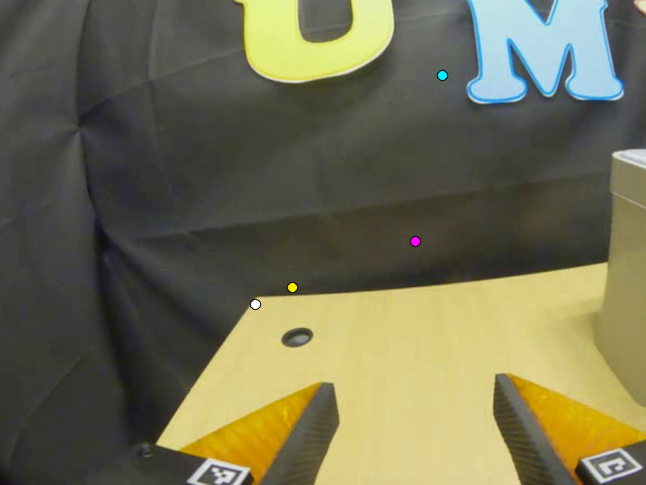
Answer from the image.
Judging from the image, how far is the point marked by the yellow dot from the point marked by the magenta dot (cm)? That's roughly 29.1 centimetres.
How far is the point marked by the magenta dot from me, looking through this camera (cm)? Estimated at 65.3 centimetres.
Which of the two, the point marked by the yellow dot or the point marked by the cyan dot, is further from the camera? The point marked by the yellow dot, by depth.
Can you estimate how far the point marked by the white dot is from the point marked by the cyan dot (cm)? Somewhere around 63.5 centimetres.
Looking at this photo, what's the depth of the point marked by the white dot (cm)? Approximately 72.6 centimetres.
